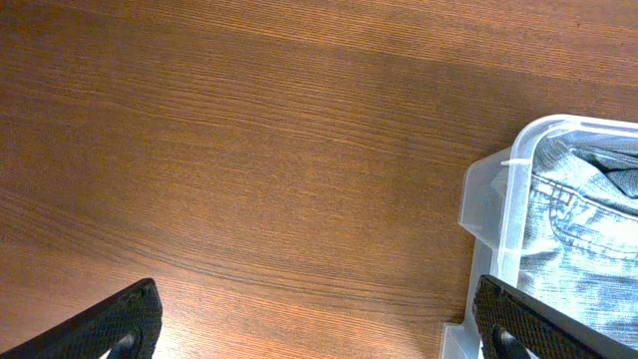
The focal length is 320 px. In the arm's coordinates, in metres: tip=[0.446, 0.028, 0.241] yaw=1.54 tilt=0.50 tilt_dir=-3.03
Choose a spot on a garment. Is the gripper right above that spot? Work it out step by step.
Garment: pixel (579, 259)
Going straight down, the gripper lands at: (336, 221)
Error right in the image ~ 0.177 m
Error up in the image ~ -0.016 m
Image right, in the arm's axes = (cos(yaw), sin(yaw)) = (cos(1.54), sin(1.54)) = (0.031, 1.000)
Image up, in the arm's axes = (-sin(yaw), cos(yaw)) = (-1.000, 0.031)
Move = error right * image right + error up * image up = 0.177 * (0.031, 1.000) + (-0.016) * (-1.000, 0.031) = (0.021, 0.177) m
Target = tip + move = (0.446, 0.028) + (0.021, 0.177) = (0.467, 0.205) m
Distance to move = sqrt(0.021**2 + 0.177**2) = 0.178 m
Lined up (within 0.02 m)? 0.178 >= 0.02, so no
